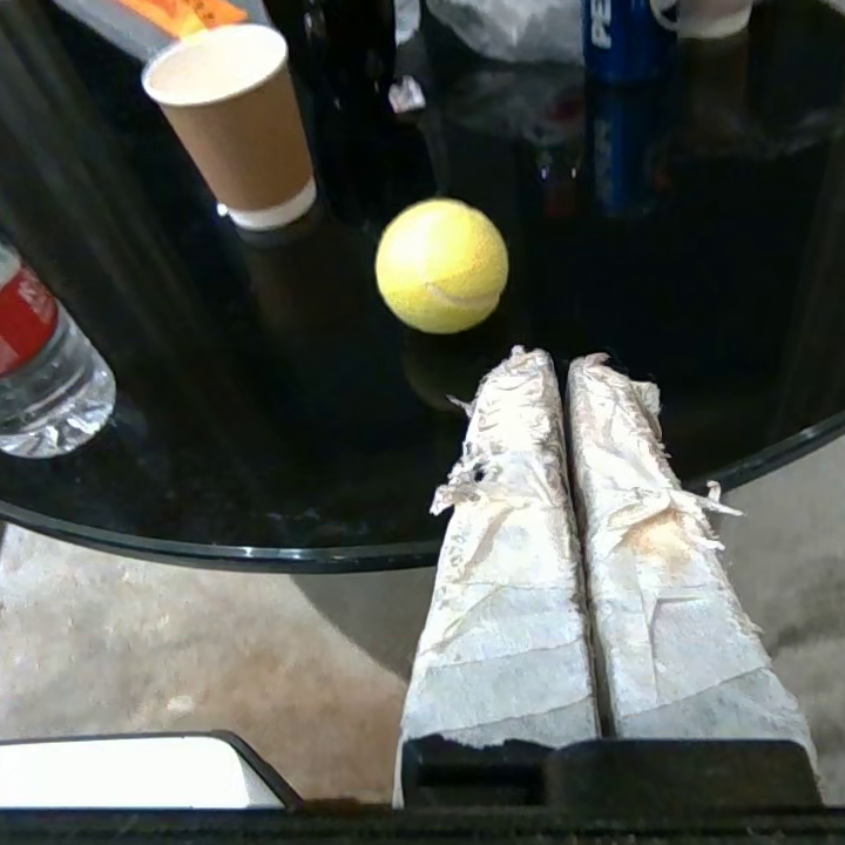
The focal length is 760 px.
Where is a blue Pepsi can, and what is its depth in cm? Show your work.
Location: (629, 39)
Endpoints: (583, 41), (675, 41)
Apparent size = 675 - 583 = 92 px
True size ≈ 6.2 cm
Depth = focal length · true size / apparent size = 760 · 6.2 / 92 = 51.2 cm
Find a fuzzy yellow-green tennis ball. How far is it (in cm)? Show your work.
Location: (441, 250)
Endpoints: (414, 328), (467, 205)
Apparent size = √((467 - 414)² + (328 - 205)²) = 134 px
True size ≈ 6.4 cm
Depth = focal length · true size / apparent size = 760 · 6.4 / 134 = 36.3 cm
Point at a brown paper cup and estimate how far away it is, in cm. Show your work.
Location: (217, 83)
Endpoints: (192, 159), (294, 92)
Apparent size = √((294 - 192)² + (159 - 92)²) = 122 px
True size ≈ 7.0 cm
Depth = focal length · true size / apparent size = 760 · 7.0 / 122 = 43.6 cm
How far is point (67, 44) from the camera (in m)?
0.670
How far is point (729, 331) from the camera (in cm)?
37.8
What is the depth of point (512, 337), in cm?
39.3
